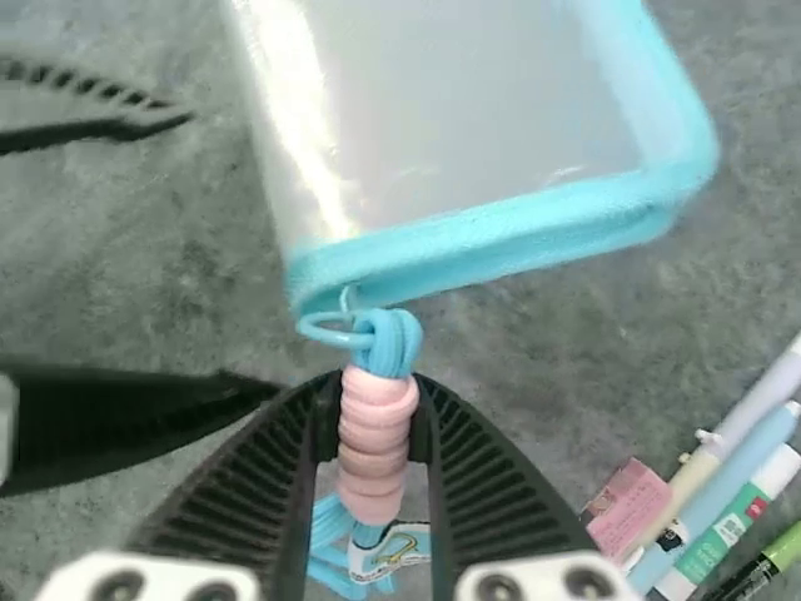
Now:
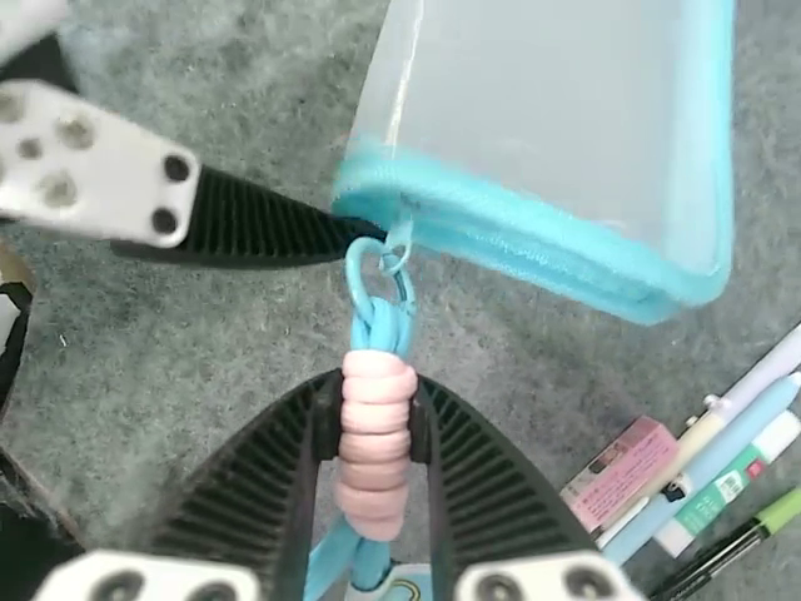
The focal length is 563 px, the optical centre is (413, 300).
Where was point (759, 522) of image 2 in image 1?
[765, 558]
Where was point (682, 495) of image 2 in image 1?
[680, 542]
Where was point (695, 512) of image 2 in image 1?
[695, 560]
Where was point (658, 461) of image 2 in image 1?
[651, 508]
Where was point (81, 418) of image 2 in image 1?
[43, 514]
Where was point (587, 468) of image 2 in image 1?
hidden
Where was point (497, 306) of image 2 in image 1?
[463, 359]
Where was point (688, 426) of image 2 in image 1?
[680, 464]
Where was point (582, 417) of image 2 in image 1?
[570, 465]
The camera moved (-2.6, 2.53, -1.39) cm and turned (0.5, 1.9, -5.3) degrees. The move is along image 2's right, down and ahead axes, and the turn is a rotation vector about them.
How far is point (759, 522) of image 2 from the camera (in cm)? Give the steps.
Match in image 1: (765, 558)
Lens distortion: small
With the camera's turn undone = (765, 558) rotated by (-0.5, -1.9, 5.3) degrees = (716, 589)
Parallax in y = 589 - 522 = 67 px
Pixels from centre = 589 - 300 = 289 px
Depth = (focal length * move down - pixels from centre * move ahead) / parallax = (563 * 2.53 - 289 * (-1.39)) / 67 = (1424.39 - (-401.71)) / 67 = 1826.1 / 67 = 27.3 cm
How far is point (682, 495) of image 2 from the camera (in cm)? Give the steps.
Match in image 1: (680, 542)
Lens distortion: small
With the camera's turn undone = (680, 542) rotated by (-0.5, -1.9, 5.3) degrees = (635, 567)
Parallax in y = 567 - 495 = 72 px
Pixels from centre = 567 - 300 = 267 px
Depth = (focal length * move down - pixels from centre * move ahead) / parallax = (563 * 2.53 - 267 * (-1.39)) / 72 = (1424.39 - (-371.13)) / 72 = 1795.52 / 72 = 24.9 cm
